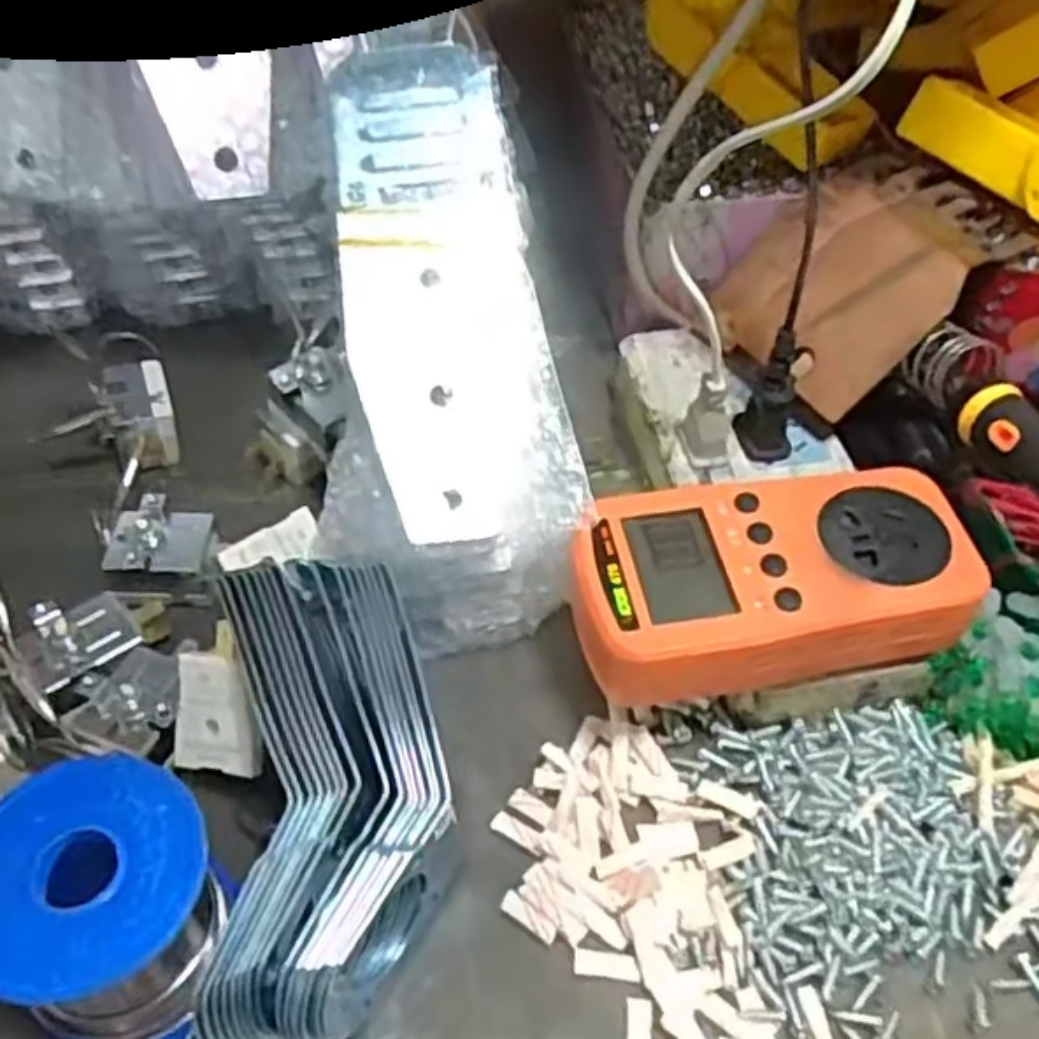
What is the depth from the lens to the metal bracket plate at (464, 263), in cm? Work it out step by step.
Opposite edges: (386, 46), (493, 538)
True size across the view ~ 16.8 cm
Apparent size = sqrt((493 - 386)**2 + (538 - 46)**2) = 504 px
Focal length ~ 1000 px
Distance = focal length * true size / apparent size = 1000 * 16.8 / 504 = 33.3 cm
